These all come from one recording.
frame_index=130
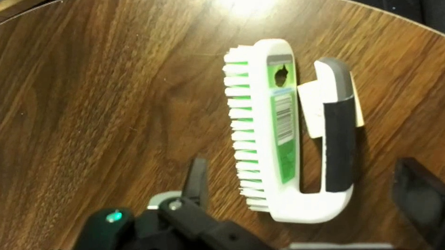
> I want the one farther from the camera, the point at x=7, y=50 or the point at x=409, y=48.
the point at x=7, y=50
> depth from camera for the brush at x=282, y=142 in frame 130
194 millimetres
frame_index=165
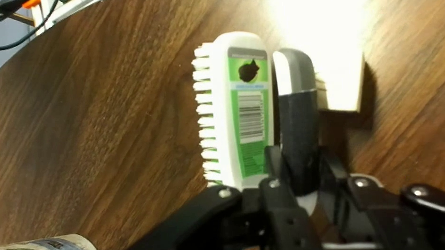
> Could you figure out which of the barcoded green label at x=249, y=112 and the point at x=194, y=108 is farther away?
the point at x=194, y=108
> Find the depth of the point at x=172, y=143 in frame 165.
246 millimetres
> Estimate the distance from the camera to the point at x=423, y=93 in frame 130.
201 millimetres
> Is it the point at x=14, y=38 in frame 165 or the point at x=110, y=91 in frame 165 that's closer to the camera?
the point at x=110, y=91 in frame 165
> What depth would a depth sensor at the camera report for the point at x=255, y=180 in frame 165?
175 millimetres
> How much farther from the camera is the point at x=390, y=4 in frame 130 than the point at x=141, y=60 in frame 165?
830 millimetres
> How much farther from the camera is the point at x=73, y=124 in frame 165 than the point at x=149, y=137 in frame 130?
43 millimetres
